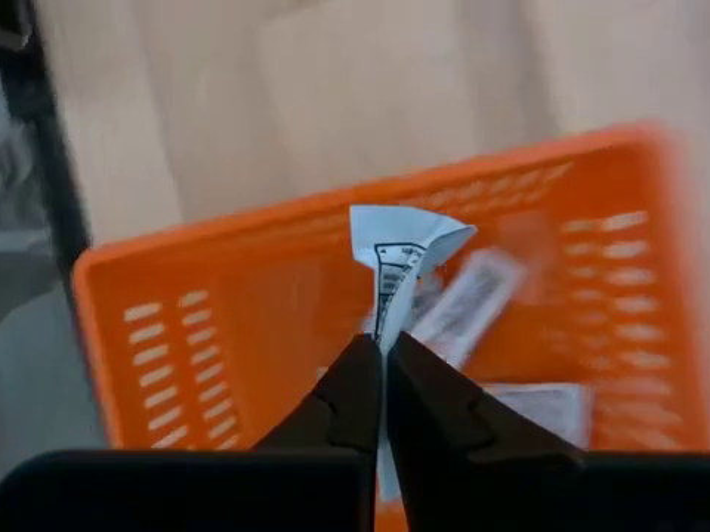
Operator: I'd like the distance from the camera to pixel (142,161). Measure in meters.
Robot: 0.189 meters.
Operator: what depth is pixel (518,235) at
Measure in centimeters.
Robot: 16.3 centimeters.
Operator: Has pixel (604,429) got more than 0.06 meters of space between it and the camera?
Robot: Yes.
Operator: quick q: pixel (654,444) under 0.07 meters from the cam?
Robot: No.
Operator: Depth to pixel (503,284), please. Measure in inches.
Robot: 6.3 inches.
